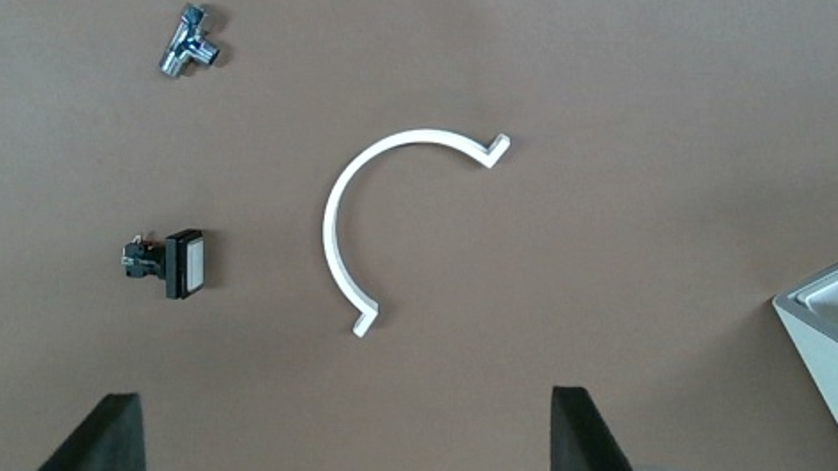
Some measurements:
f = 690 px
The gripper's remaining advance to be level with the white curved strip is 38.7 centimeters.
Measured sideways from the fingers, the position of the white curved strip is 2.6 centimeters to the right.
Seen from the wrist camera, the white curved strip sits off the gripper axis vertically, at 3.4 centimeters up.
